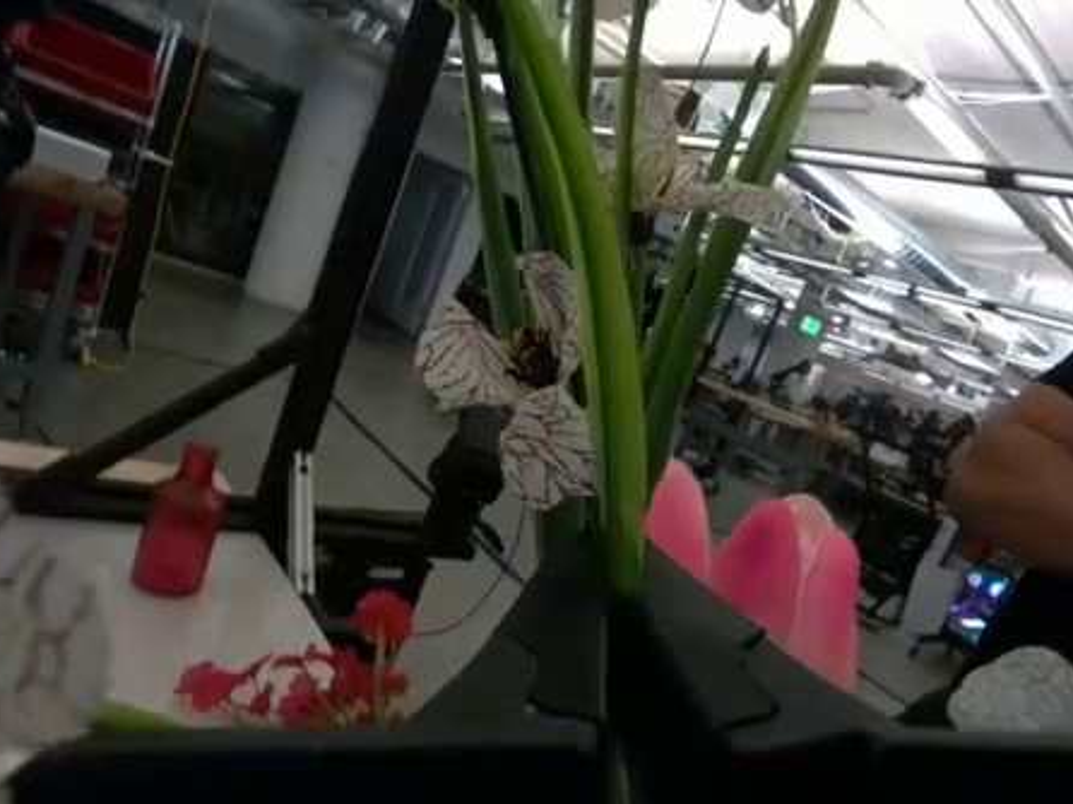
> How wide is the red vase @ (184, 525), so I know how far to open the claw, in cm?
5.6 centimetres.
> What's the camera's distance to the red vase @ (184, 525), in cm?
65.4 centimetres.
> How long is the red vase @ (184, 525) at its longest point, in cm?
13.3 centimetres.
